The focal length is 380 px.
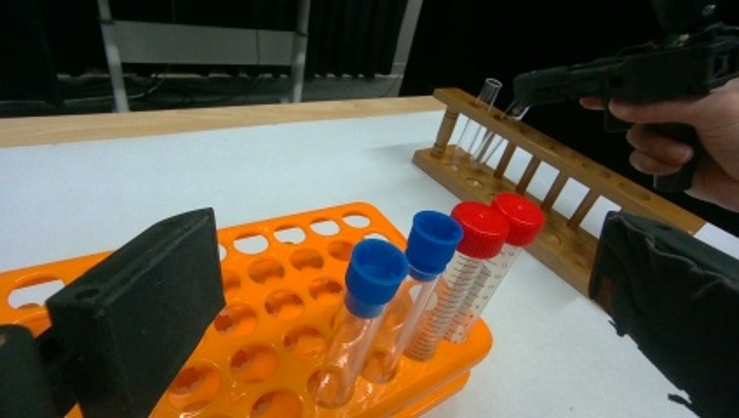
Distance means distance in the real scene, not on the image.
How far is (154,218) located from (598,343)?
0.327 meters

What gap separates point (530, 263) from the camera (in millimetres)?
321

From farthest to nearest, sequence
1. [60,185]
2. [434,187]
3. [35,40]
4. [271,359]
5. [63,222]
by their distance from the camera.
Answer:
1. [35,40]
2. [434,187]
3. [60,185]
4. [63,222]
5. [271,359]

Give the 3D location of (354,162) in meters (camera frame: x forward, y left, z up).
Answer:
(0.397, 0.016, 0.049)

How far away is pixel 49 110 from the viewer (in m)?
1.471

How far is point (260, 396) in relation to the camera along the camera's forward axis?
0.140 meters

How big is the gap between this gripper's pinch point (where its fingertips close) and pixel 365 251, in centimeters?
1.4

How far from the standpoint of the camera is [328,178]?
0.362m

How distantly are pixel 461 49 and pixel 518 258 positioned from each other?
1.192 meters

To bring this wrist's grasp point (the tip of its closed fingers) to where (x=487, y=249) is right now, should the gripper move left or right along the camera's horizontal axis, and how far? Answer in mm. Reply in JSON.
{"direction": "right", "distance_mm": 30}

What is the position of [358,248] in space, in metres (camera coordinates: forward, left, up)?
(0.105, 0.003, -0.011)

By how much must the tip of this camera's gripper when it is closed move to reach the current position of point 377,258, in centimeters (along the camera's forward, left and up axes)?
(-0.6, 0.7, -0.6)

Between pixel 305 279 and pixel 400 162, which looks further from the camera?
pixel 400 162

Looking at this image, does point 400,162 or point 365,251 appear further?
point 400,162

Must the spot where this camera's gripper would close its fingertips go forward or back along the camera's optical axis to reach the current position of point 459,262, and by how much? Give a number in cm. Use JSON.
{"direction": "forward", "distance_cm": 2.1}

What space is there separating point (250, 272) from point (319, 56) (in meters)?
2.343

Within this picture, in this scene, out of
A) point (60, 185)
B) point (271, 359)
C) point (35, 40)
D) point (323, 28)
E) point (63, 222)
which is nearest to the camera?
point (271, 359)

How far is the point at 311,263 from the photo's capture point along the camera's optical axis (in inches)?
8.24

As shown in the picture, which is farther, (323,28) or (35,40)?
(323,28)

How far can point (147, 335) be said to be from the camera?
0.062 metres

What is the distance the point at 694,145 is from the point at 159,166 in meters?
0.411

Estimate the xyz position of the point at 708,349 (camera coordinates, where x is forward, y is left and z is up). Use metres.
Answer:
(0.061, -0.055, -0.023)

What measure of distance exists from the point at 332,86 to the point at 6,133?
2185mm

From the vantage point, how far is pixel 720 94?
0.776ft

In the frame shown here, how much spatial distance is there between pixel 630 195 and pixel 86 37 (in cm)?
217.2

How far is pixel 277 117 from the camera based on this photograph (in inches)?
19.28

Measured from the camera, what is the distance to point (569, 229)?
1.149 feet
